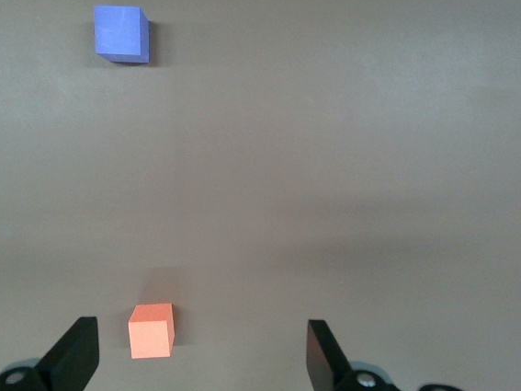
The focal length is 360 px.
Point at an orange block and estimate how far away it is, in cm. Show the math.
Position in the image: (151, 331)
Endpoints: (149, 303), (153, 357)
Apparent size = √((153 - 149)² + (357 - 303)²) = 54 px
Actual size ≈ 8.4 cm
Distance = focal length · actual size / apparent size = 360 · 8.4 / 54 = 56.0 cm
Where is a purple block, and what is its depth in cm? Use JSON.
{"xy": [120, 33], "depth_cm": 46.5}
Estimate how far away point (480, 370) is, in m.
0.657
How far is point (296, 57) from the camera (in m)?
0.536
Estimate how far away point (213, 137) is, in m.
0.555
